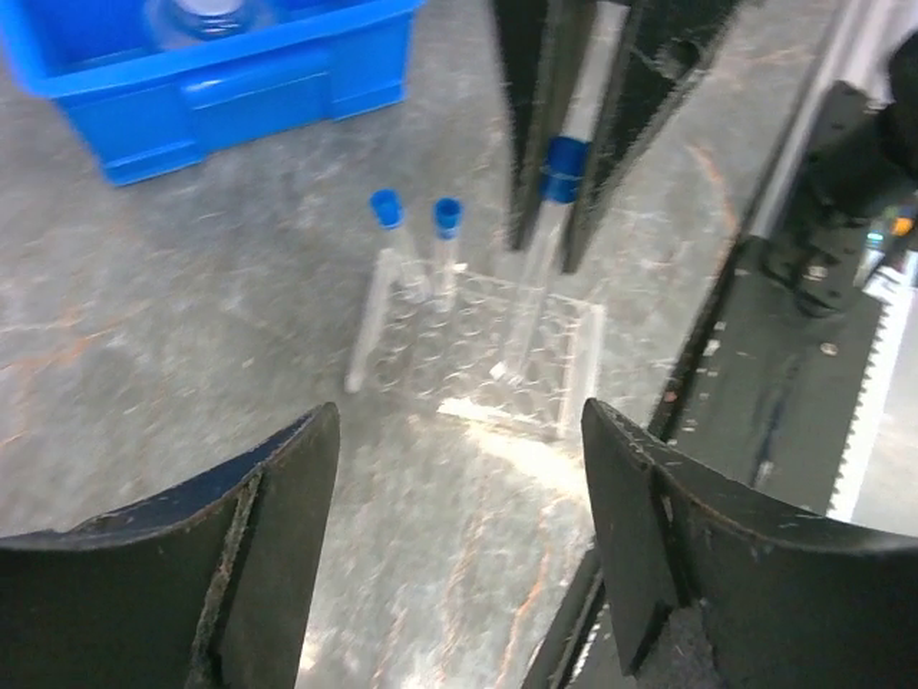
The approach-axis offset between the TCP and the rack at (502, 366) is 12.5 cm.
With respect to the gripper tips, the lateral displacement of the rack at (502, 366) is 2.3 cm right.
